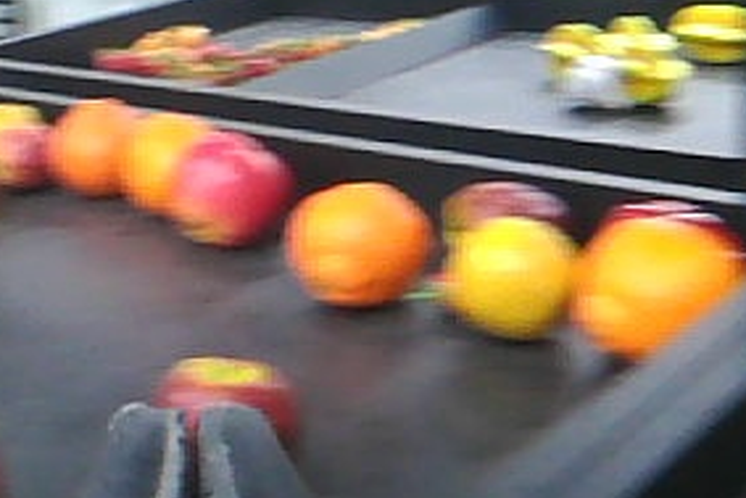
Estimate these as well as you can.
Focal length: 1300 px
The width across the red apple at x=230, y=193 works out to 0.095 metres.
The nearer to the camera, of the red apple at x=230, y=193 and the darker apple at x=201, y=383, is the darker apple.
